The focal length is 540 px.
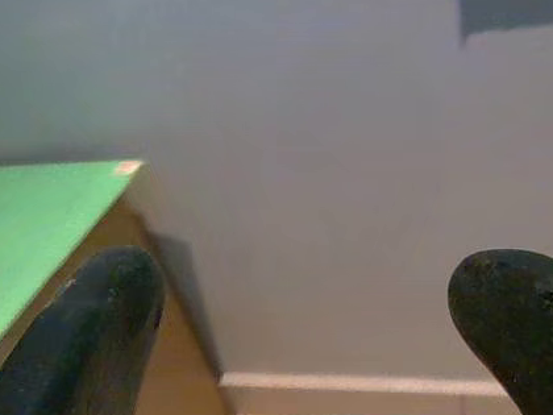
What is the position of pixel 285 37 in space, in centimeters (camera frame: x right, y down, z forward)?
(0.8, -15.1, 48.5)

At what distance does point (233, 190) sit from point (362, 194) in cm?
14.3

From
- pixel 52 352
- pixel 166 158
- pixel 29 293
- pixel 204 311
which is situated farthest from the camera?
pixel 204 311

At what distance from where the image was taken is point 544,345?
0.076 m

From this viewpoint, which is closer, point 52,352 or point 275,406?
point 52,352

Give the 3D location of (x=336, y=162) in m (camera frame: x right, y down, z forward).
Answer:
(0.062, -0.046, 0.554)

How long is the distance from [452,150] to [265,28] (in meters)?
0.210

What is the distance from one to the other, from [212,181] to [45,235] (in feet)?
0.625

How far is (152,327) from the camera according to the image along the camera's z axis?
97mm

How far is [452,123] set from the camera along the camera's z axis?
50.1 cm

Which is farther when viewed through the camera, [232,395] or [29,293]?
[232,395]

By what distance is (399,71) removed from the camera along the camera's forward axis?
18.95 inches

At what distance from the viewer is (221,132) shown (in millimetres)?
559

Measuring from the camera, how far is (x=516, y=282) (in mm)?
83

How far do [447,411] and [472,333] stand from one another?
2.441ft

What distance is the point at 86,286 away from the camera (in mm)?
81

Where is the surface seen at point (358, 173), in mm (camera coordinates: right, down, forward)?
(85, -35, 556)

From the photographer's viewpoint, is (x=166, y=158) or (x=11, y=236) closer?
(x=11, y=236)

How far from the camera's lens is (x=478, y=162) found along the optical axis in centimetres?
52.0

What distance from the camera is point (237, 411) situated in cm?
85.7

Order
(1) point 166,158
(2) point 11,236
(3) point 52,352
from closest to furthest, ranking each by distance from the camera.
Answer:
1. (3) point 52,352
2. (2) point 11,236
3. (1) point 166,158

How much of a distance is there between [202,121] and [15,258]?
222 millimetres

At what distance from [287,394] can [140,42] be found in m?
0.551
